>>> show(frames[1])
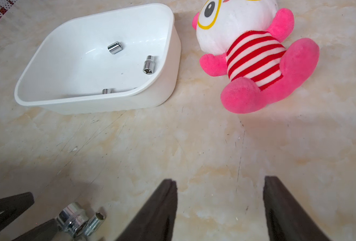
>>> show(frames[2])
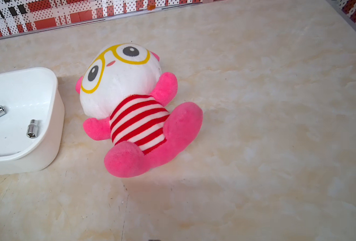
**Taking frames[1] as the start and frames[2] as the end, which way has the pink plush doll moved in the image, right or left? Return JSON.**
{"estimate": "left"}

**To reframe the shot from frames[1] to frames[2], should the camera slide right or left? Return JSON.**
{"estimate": "right"}

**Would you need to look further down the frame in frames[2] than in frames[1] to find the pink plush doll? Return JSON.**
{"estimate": "yes"}

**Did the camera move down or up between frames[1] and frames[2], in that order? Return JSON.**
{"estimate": "up"}

